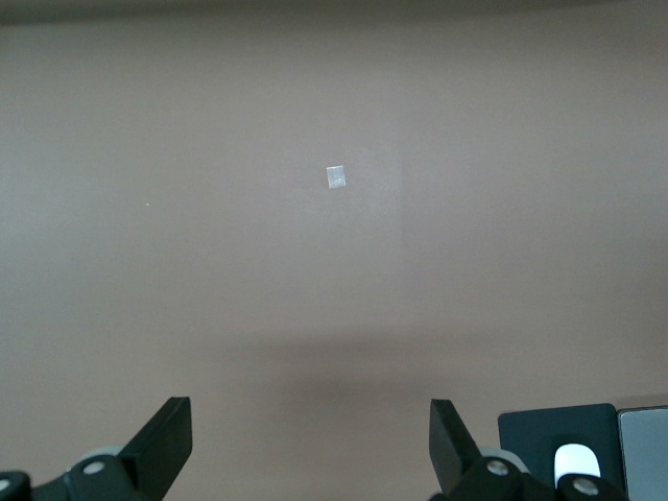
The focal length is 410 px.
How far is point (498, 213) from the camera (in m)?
0.563
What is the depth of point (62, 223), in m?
0.600
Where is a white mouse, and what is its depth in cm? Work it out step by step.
Position in the image: (574, 458)
Edges: (554, 466), (596, 457)
Size in pixels = √((596 − 554)² + (466 − 457)²) = 43 px
True size ≈ 5.6 cm
Distance from the camera = focal length × true size / size in pixels = 410 × 5.6 / 43 = 53.4 cm
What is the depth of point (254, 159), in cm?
58.1
